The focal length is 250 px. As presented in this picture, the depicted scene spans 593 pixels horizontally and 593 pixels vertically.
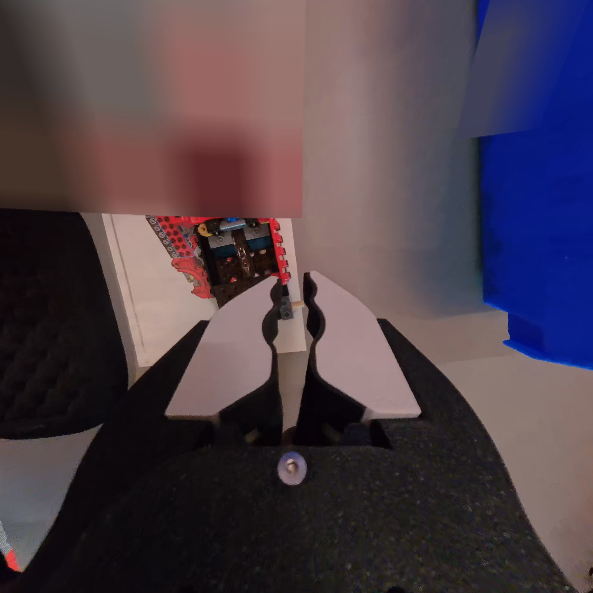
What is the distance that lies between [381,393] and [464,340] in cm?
15.5

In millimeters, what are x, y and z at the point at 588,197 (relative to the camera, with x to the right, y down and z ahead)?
(112, -38, 95)

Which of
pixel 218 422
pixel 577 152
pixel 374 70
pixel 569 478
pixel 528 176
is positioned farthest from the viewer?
pixel 569 478

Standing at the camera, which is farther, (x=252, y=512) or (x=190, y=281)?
(x=190, y=281)

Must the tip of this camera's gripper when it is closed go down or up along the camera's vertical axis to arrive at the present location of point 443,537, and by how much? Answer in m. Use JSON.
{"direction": "down", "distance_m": 0.050}

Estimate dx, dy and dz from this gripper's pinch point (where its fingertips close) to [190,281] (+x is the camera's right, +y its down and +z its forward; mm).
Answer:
(-74, -1, 34)

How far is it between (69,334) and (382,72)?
26.4 centimetres

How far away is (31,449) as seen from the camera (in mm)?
205

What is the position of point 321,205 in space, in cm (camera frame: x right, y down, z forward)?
(1.7, -6.2, 16.9)

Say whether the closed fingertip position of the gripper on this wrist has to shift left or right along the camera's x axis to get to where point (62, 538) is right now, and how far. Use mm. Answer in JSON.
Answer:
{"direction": "left", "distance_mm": 40}

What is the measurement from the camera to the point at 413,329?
18.4 cm

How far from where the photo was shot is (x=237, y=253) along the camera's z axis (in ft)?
0.547

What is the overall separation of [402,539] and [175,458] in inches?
1.74

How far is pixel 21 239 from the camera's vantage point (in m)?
0.157

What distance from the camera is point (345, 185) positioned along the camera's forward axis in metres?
0.167

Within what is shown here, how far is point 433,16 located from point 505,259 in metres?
0.151

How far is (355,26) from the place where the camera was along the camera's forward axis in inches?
5.91

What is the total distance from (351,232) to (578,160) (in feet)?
0.343

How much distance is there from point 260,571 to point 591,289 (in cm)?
14.3

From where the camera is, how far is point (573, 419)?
0.195 m

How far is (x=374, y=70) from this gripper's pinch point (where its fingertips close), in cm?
13.9

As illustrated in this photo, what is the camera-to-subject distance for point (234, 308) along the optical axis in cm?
10.0

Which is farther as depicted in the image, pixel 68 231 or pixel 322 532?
pixel 68 231

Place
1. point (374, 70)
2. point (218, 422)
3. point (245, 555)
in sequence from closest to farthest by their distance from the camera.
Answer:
point (245, 555), point (218, 422), point (374, 70)

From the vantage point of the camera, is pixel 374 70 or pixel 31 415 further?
pixel 31 415

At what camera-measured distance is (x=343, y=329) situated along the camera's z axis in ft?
0.295

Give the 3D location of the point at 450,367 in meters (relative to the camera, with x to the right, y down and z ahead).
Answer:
(0.117, 0.054, 0.189)
